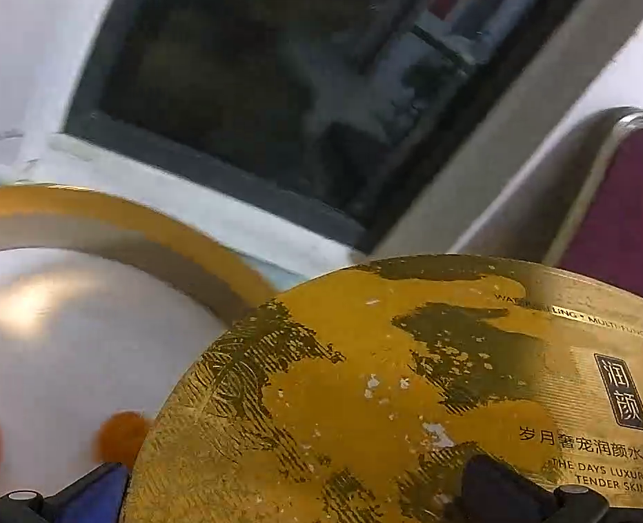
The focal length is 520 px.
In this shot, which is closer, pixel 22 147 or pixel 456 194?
pixel 22 147

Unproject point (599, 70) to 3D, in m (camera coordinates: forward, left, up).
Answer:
(0.550, -0.347, 0.254)

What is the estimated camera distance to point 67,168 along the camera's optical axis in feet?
1.852

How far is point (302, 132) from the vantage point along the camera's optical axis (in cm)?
71.7

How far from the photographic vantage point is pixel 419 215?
0.738m

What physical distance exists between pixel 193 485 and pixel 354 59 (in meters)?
0.637

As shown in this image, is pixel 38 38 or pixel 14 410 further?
pixel 38 38

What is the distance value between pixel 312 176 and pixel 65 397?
0.521 m

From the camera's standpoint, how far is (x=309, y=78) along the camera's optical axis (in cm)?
67.1

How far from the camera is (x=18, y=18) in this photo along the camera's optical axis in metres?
0.434

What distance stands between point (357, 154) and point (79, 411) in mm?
549

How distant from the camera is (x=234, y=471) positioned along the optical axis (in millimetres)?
129

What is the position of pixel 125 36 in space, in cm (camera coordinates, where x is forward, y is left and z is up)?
(59.5, 25.1, 30.5)

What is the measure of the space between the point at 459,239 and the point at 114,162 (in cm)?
46.3

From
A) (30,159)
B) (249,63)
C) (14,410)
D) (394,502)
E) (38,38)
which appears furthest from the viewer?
(249,63)

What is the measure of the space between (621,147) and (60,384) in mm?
676

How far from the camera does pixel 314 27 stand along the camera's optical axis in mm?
628

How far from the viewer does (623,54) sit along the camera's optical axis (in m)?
0.550

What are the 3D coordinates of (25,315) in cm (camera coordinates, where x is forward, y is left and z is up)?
(34.0, 22.3, -3.4)

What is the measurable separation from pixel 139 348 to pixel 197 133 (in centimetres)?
40.3

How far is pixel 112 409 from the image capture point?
12.83 inches

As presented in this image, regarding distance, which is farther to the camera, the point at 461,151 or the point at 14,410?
the point at 461,151

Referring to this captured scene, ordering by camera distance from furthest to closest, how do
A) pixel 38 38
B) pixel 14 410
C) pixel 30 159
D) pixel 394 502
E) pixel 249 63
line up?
pixel 249 63, pixel 30 159, pixel 38 38, pixel 14 410, pixel 394 502
